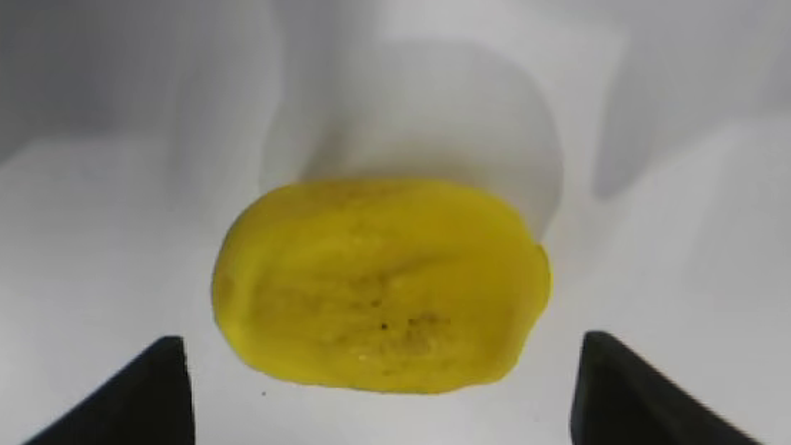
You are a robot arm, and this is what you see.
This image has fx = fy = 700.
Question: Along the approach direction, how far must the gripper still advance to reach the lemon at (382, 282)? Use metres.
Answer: About 0.011 metres

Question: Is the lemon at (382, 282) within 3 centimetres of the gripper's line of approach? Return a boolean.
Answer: True

